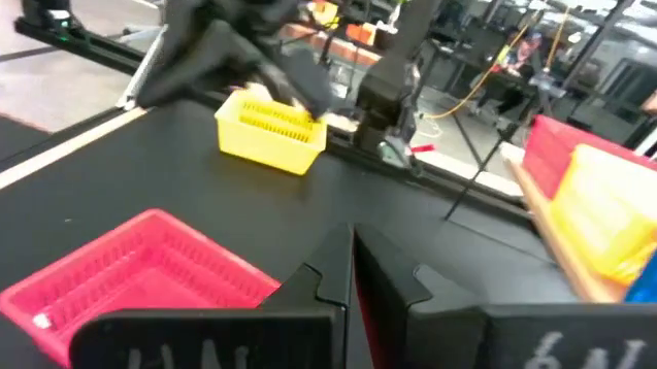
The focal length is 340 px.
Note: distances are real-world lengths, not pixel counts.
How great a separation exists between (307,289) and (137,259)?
264mm

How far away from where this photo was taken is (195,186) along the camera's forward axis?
409 millimetres

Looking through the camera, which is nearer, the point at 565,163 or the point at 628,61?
the point at 565,163

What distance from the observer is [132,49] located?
63.2 centimetres

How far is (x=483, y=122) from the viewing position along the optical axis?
12.654 feet

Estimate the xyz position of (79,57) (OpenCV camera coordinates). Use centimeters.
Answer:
(-44.3, -22.7, 59.1)

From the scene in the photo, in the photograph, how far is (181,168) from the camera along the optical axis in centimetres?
42.8

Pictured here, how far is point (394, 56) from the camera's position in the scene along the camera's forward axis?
0.521 metres

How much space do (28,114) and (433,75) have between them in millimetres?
4024

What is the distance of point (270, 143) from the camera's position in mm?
478

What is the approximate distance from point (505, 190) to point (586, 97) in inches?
156.41

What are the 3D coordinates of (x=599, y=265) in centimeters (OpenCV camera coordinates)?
(20.7, 6.2, 25.3)

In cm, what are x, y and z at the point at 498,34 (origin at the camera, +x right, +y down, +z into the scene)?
(177.6, -156.7, 346.6)

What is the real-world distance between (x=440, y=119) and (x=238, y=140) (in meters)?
3.589

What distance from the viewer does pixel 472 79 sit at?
146.48 inches

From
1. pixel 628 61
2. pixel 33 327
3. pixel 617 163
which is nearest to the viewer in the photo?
pixel 33 327

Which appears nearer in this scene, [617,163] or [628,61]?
[617,163]

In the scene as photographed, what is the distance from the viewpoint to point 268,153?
19.16 inches

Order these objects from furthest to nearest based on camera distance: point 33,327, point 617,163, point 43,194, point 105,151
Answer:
point 105,151, point 43,194, point 617,163, point 33,327

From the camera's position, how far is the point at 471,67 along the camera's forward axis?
3.697 meters

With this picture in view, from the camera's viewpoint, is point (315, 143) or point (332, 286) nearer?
point (332, 286)

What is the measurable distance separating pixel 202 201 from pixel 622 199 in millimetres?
391

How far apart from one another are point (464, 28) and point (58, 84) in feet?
12.679
